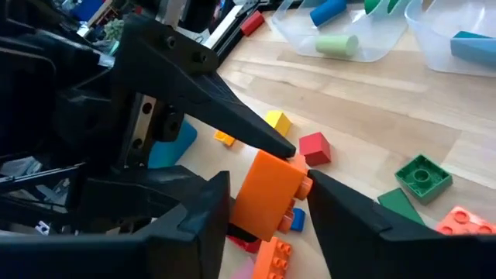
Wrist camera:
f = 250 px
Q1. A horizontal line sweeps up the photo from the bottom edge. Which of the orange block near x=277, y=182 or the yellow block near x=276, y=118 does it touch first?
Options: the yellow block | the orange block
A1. the orange block

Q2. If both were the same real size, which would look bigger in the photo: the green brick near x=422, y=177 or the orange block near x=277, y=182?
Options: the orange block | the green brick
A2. the orange block

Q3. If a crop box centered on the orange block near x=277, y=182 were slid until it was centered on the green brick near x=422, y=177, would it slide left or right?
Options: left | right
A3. right

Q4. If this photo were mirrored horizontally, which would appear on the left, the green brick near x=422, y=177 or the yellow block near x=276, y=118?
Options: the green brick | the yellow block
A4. the green brick

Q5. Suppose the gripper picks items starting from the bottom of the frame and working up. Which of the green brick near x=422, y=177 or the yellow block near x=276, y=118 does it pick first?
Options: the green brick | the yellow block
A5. the green brick

